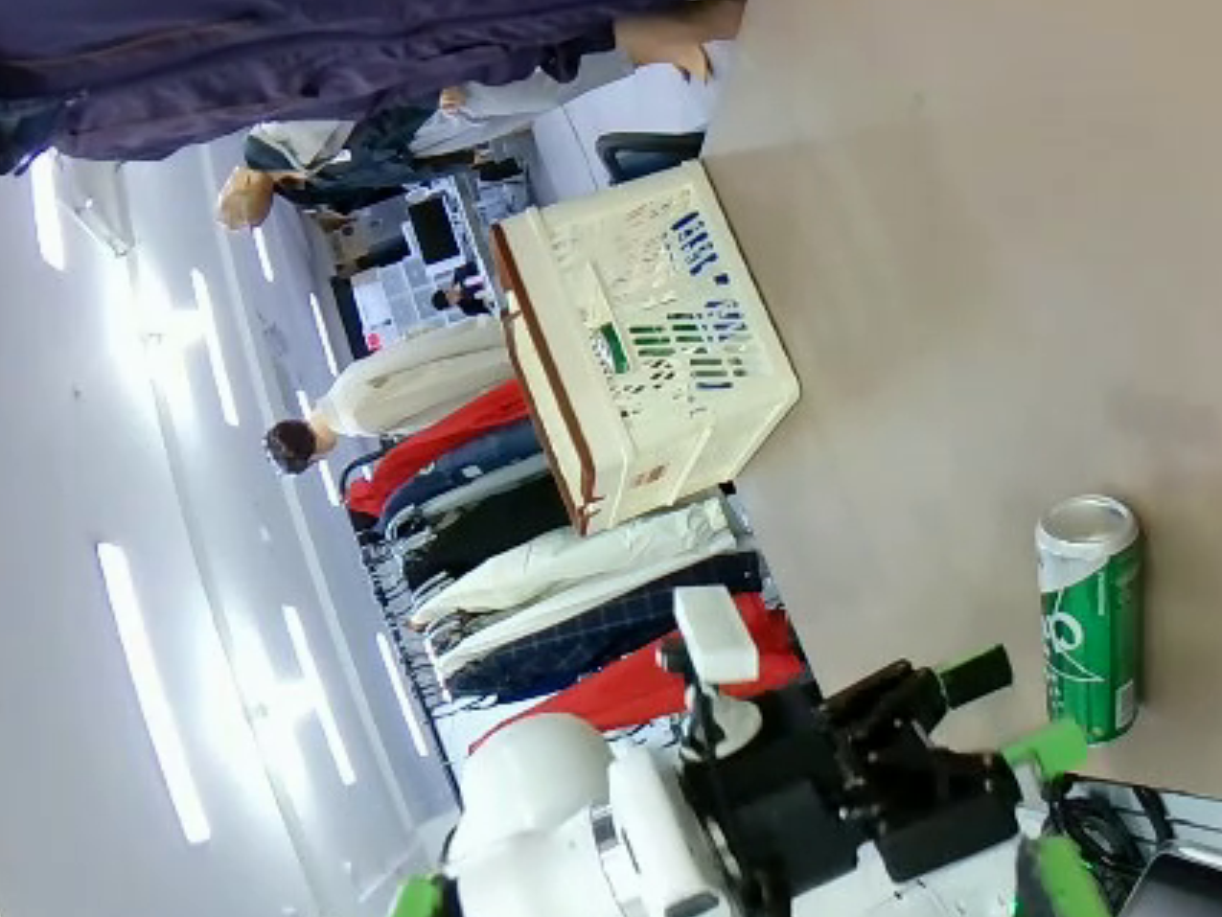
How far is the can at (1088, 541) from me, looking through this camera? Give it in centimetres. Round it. Estimated at 49 centimetres.
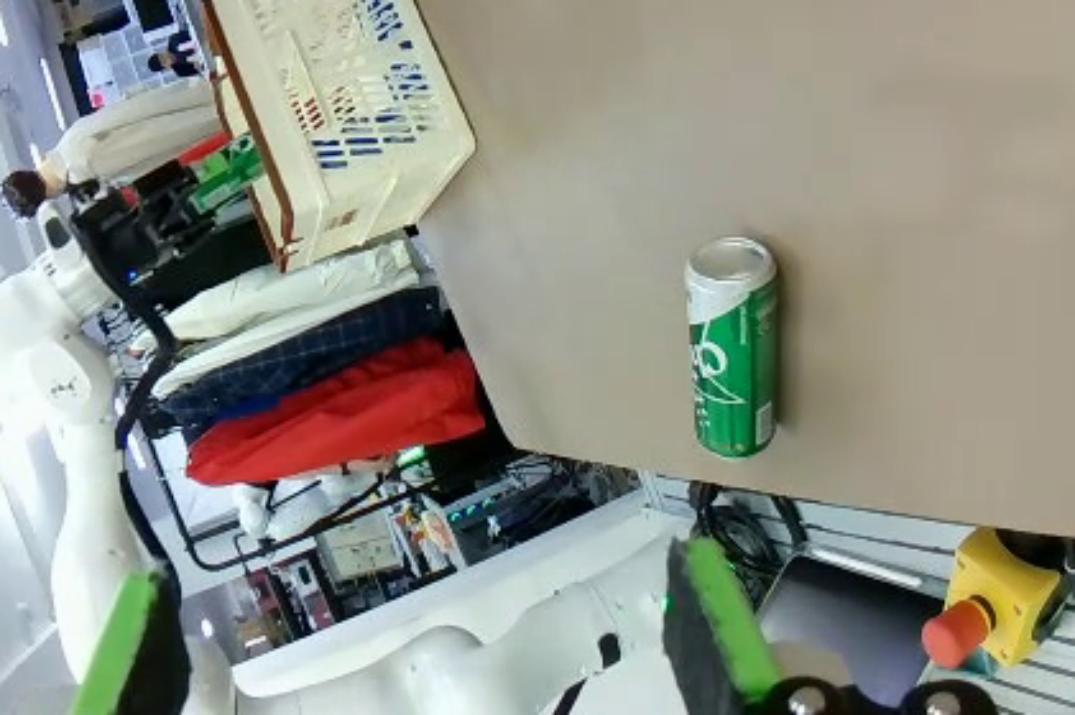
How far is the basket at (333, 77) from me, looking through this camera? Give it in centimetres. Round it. Estimated at 88 centimetres.
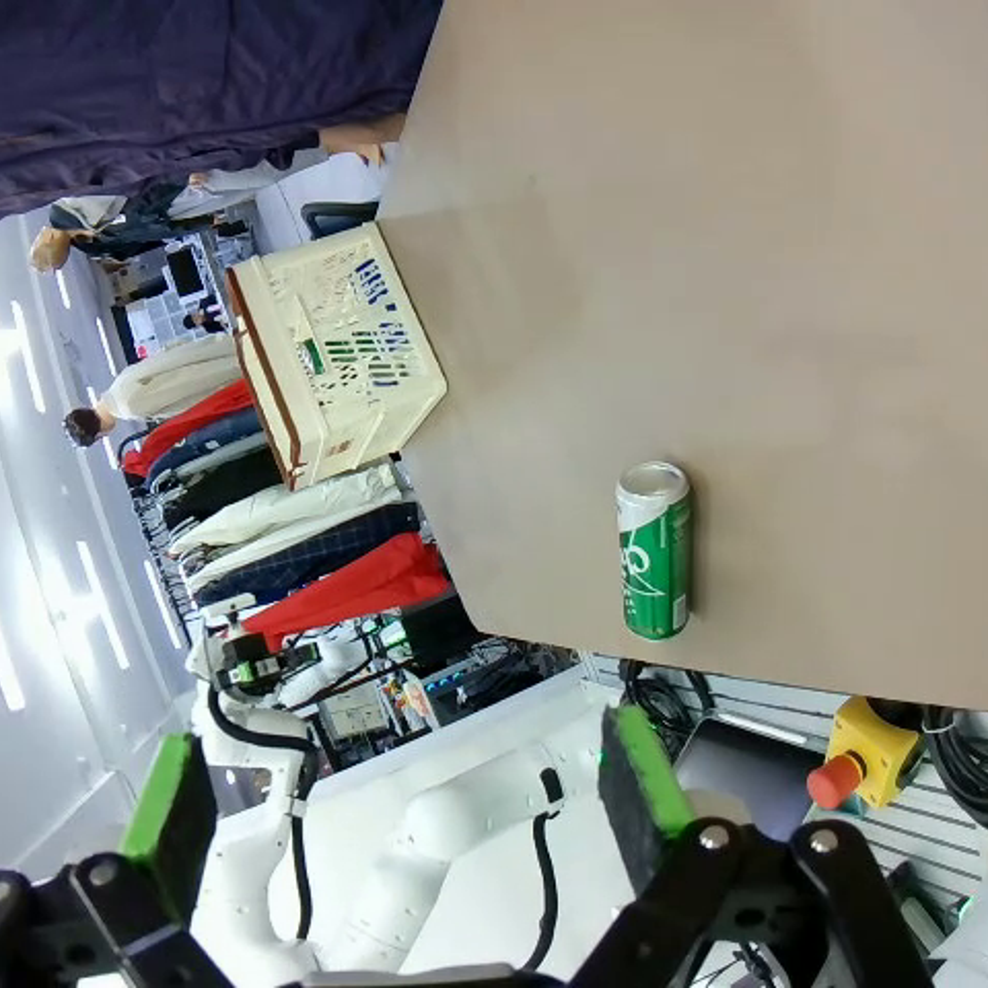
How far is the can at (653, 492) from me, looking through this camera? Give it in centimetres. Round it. Estimated at 52 centimetres.
